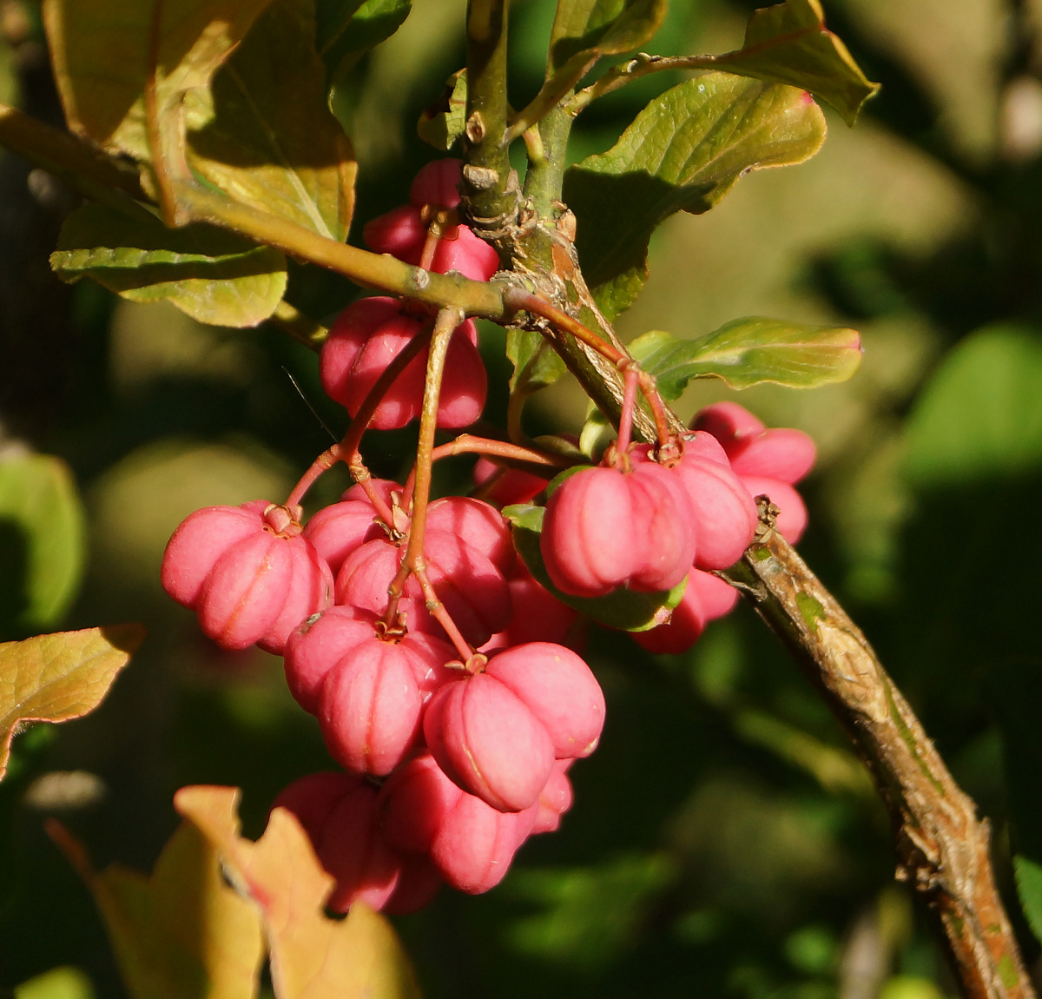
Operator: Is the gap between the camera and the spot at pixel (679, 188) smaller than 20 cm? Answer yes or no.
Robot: yes
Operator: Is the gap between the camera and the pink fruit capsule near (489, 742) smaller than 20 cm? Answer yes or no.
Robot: yes
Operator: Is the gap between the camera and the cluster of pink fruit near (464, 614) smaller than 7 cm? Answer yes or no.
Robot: no
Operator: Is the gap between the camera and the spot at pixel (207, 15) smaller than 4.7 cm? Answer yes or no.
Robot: no
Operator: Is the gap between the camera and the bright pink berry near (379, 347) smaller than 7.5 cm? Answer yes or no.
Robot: no
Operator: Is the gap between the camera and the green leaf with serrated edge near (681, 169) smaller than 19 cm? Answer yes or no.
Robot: yes
